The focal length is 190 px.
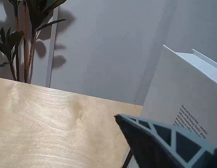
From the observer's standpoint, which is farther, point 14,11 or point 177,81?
point 14,11

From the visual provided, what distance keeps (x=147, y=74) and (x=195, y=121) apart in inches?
56.70

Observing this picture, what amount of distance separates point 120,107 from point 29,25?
1.008m

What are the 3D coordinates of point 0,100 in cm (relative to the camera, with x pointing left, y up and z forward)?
(27.7, -4.8, 45.0)

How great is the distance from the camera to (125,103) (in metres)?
0.585

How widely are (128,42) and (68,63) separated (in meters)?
0.538

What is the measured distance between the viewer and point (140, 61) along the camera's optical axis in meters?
1.628

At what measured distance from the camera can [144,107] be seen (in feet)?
0.963

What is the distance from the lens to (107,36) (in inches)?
59.82

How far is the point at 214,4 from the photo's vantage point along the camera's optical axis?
4.145ft

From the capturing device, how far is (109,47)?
1564mm

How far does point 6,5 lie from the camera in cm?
117.5

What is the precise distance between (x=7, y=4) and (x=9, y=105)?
1065 mm

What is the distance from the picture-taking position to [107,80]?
1.708 meters

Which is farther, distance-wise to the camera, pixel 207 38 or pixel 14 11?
pixel 207 38

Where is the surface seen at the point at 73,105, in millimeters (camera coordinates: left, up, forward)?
(90, -62, 514)

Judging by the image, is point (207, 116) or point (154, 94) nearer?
point (207, 116)
